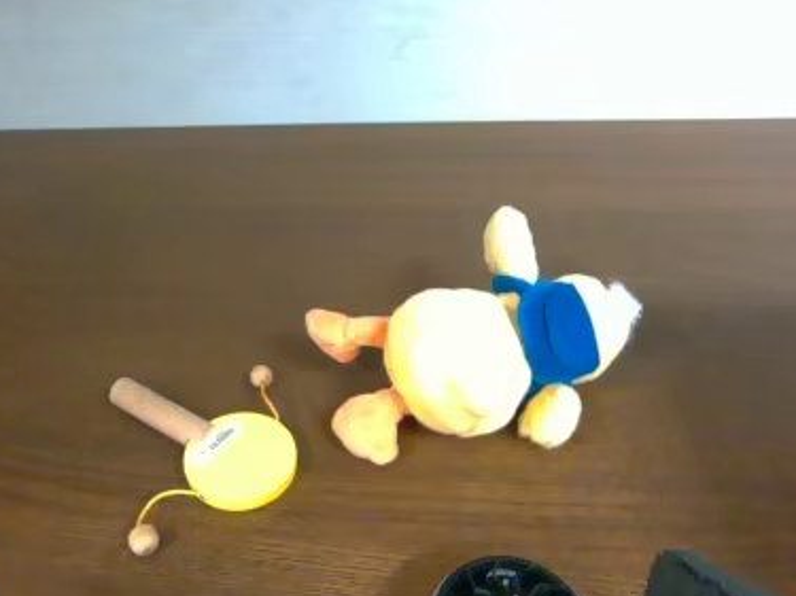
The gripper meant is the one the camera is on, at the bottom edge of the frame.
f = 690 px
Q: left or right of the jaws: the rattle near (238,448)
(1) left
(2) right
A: 1
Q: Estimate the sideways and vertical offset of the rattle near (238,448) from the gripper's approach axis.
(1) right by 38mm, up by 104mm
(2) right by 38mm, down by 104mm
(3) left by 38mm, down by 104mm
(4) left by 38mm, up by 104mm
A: 3
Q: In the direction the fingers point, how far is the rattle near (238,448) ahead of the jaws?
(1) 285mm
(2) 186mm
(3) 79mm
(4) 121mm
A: 2
